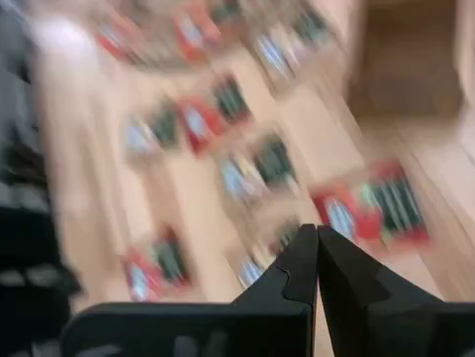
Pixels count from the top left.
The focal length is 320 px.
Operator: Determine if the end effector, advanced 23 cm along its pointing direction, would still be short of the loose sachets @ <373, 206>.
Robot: No
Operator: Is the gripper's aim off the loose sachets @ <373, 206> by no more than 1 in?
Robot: No
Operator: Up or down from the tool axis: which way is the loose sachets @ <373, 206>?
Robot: Down
